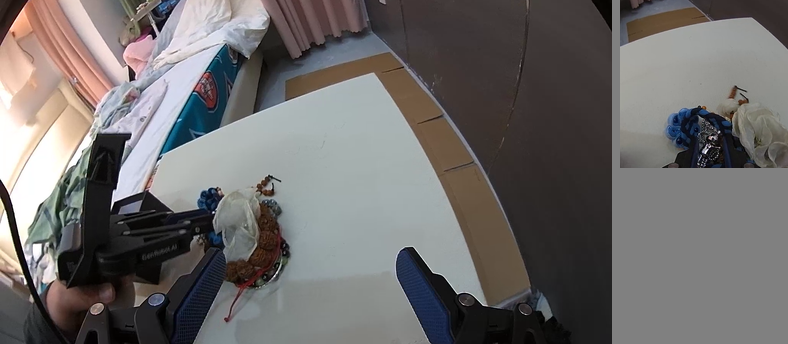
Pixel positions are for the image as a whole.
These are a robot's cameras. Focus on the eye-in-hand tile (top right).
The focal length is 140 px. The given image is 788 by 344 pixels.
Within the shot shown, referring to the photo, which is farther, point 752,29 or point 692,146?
point 752,29

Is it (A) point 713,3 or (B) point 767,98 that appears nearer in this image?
(B) point 767,98

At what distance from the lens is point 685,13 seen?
1.150m

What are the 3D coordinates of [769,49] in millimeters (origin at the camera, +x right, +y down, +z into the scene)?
(124, -71, 236)

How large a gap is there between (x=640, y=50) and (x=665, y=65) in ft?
0.193

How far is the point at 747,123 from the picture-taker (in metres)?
0.109

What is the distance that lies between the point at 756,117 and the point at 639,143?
0.120 meters

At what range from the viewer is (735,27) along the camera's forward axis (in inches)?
10.26

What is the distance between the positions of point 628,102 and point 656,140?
5.9 centimetres

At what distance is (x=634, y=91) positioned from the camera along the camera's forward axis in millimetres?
155

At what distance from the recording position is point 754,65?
0.204 metres

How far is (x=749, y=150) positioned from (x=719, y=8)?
1083 mm

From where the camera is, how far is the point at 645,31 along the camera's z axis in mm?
943

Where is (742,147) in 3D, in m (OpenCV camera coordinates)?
(0.033, 0.054, 0.104)

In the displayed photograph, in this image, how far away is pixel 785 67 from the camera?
21.4 cm

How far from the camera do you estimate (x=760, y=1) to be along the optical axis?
613 mm
